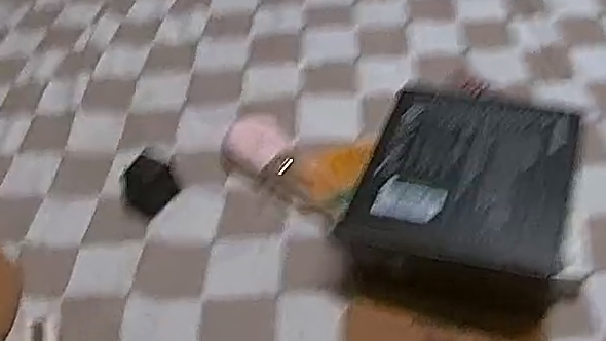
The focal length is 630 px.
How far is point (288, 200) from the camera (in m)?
0.356
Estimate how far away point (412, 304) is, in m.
0.303
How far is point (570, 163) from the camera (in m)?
0.286
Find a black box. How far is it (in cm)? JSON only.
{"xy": [459, 204], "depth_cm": 28.0}
